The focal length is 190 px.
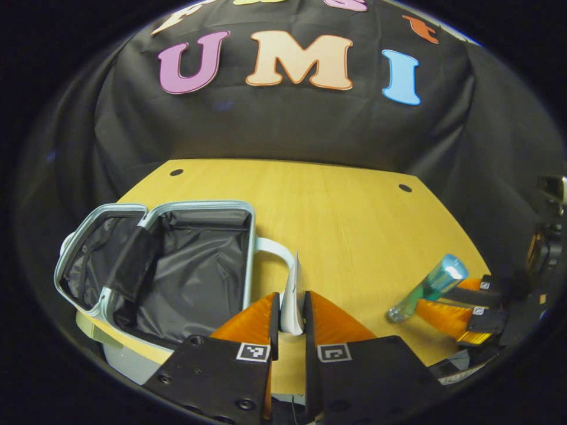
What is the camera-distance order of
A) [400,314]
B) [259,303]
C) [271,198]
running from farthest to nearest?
[271,198], [400,314], [259,303]

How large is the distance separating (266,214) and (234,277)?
193 mm

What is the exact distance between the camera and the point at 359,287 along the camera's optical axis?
0.948ft

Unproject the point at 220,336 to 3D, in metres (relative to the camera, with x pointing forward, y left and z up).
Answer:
(0.072, 0.034, -0.070)

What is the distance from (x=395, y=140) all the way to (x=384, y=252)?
20.80 inches

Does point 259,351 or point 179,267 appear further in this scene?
point 179,267

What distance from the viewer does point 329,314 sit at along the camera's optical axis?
0.099m

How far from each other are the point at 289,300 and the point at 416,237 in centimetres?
43.2

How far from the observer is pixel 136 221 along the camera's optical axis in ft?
1.044

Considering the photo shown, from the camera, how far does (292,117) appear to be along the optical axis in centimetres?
56.1

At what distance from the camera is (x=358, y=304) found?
260 millimetres

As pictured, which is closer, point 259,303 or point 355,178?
point 259,303

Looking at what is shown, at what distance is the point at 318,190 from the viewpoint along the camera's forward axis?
1.746 feet

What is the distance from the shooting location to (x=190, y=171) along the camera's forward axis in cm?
61.7

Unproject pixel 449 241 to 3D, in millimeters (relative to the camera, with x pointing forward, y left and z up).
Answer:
(371, -463, -89)

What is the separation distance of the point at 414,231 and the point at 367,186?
23.7cm

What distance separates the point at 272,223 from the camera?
1.368ft

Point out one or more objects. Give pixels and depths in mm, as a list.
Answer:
- suitcase handle (278, 250): 298 mm
- white tube (293, 292): 115 mm
- wooden table (344, 218): 440 mm
